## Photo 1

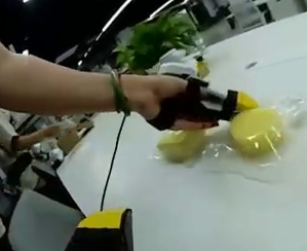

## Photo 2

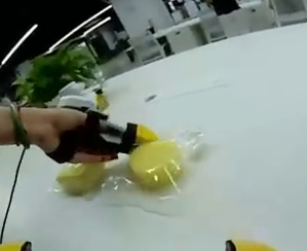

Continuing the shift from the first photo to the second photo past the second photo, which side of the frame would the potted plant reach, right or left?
left
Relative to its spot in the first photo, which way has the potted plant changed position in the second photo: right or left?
left
